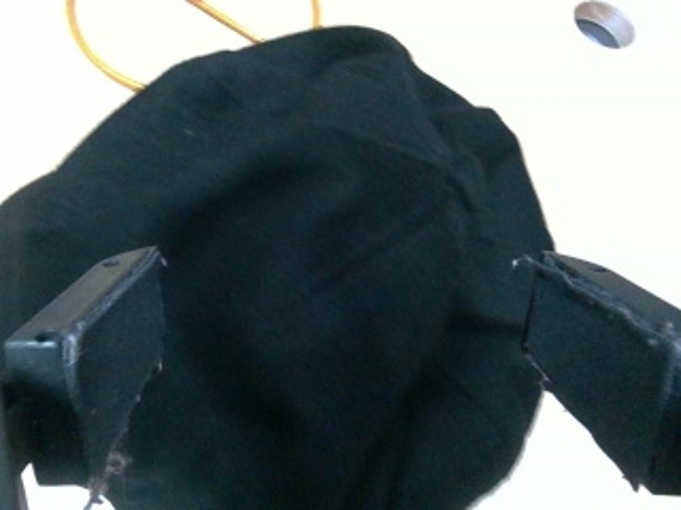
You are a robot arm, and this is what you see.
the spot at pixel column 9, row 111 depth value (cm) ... 24
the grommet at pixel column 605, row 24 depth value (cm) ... 37
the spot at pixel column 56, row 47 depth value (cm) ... 26
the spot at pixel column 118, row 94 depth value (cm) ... 26
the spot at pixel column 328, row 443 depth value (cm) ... 16
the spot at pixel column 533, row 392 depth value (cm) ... 19
